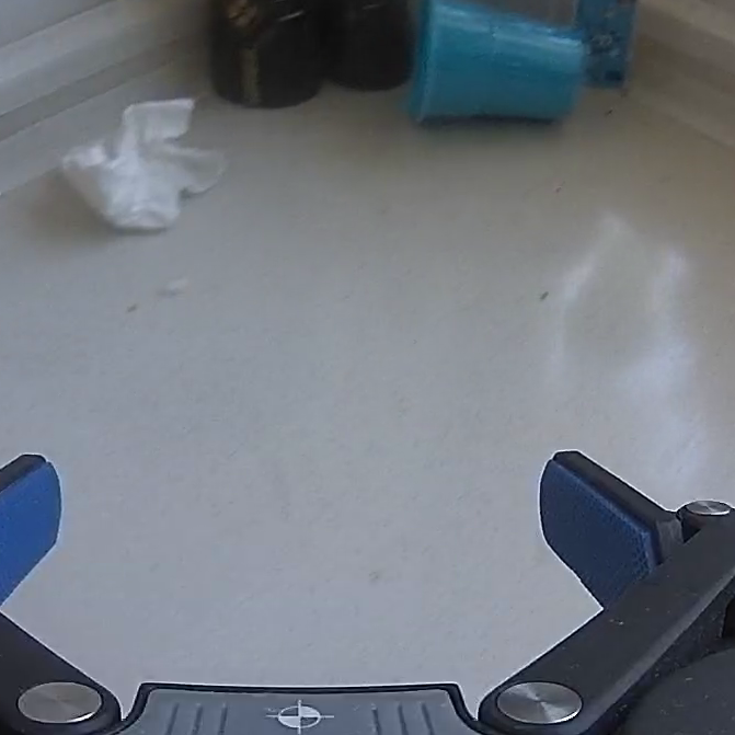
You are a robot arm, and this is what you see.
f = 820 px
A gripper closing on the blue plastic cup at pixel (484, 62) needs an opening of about five centimetres.
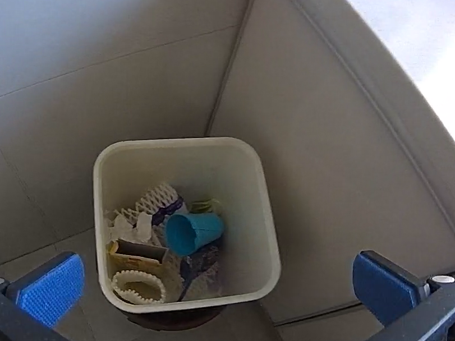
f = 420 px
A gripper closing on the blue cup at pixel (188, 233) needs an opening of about eight centimetres.
